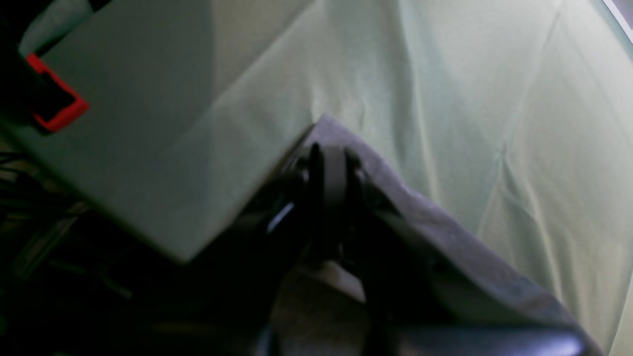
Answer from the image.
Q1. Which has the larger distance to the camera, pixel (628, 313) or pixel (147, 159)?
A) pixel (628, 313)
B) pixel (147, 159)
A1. A

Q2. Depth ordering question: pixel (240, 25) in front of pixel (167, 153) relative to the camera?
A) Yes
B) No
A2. B

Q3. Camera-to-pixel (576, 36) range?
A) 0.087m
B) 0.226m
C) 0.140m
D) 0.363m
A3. D

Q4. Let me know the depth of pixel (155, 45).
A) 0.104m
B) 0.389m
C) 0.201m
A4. C

